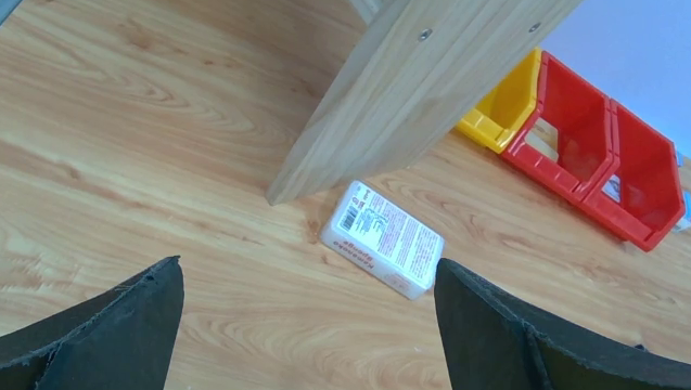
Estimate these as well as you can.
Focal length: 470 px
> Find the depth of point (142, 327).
Point (142, 327) appears at a camera distance of 4.2 inches.
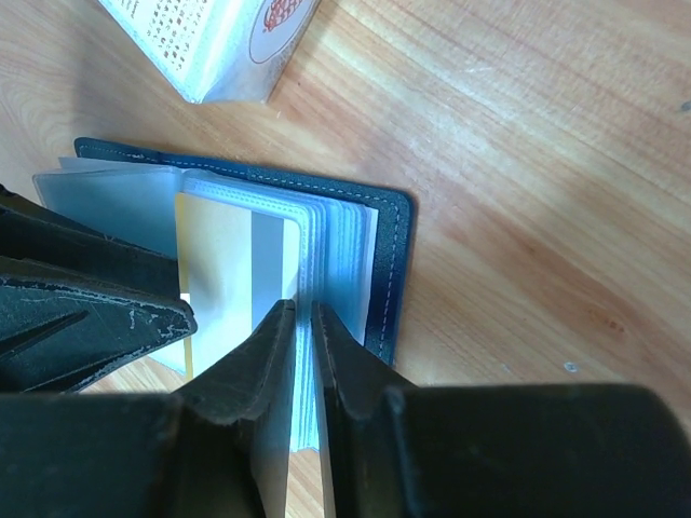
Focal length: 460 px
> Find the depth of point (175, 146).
Point (175, 146) appears at a camera distance of 6.8 inches.
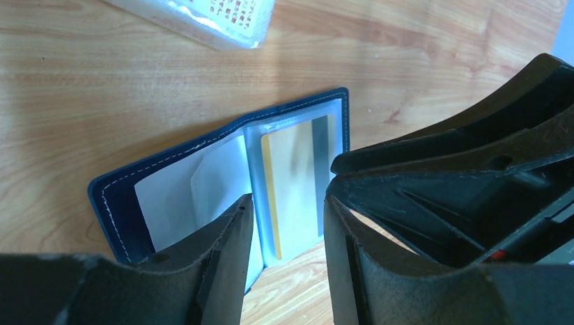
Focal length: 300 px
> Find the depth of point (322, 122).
Point (322, 122) appears at a camera distance of 7.2 inches.
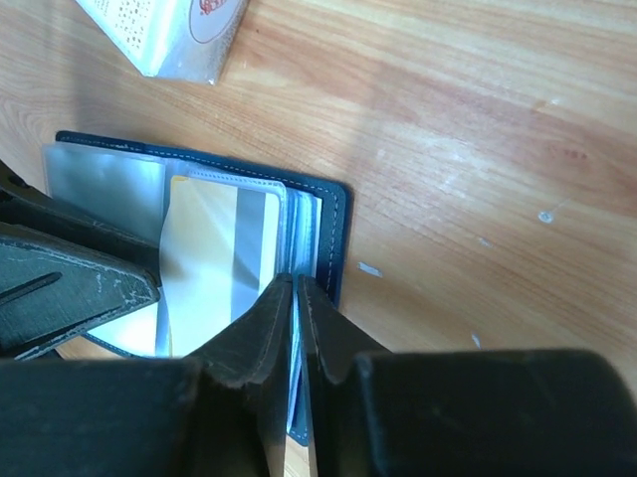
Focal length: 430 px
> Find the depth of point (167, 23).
Point (167, 23) appears at a camera distance of 5.1 inches.
